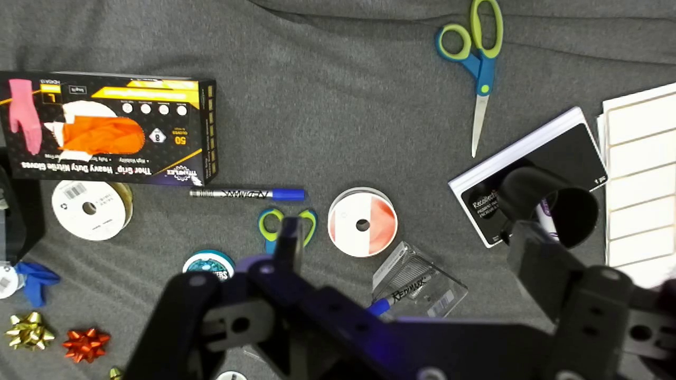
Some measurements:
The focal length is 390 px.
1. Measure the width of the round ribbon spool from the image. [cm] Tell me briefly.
Looks like 10.1 centimetres.
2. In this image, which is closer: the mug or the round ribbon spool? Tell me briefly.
I'd say the mug.
